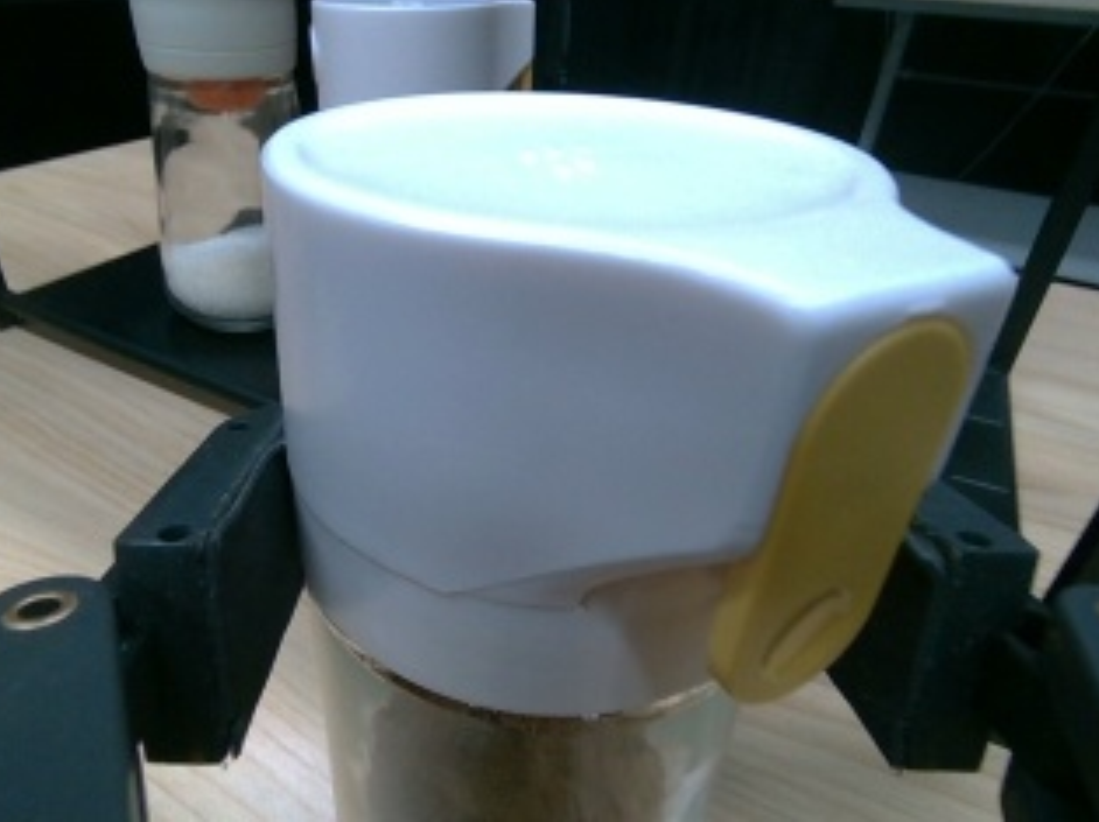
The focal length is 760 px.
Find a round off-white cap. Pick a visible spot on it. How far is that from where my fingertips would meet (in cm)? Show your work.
Where the fingertips would meet: at (527, 446), depth ≈ 11.2 cm
Round off-white cap: at (215, 26), depth ≈ 25.3 cm
Forward = object depth - fingertip depth = 25.3 - 11.2 = 14.1 cm
Right of the fingertips ≈ -9.3 cm
Down from the fingertips ≈ -13.2 cm
Total distance = √(forward² + right² + down²) = √(14.1² + (-9.3)² + (-13.2)²) = 21.4 cm
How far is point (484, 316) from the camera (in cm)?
4.7
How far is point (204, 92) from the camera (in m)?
0.27
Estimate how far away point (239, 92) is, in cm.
27.0
